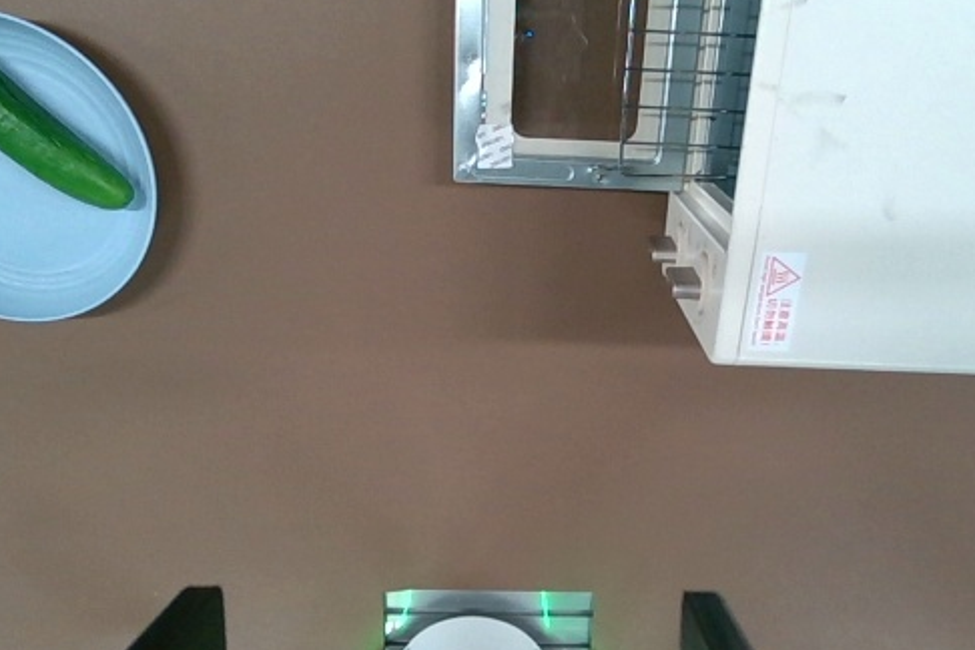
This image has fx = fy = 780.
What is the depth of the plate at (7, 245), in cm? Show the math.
Actual span ≈ 22.2 cm
Edges: (11, 17), (11, 317)
Span in pixels = 317 - 17 = 300 px
Depth = focal length * actual span / span in pixels = 780 * 22.2 / 300 = 57.7 cm
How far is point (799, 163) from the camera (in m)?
0.377
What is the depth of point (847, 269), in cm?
39.7
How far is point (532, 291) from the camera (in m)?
0.619
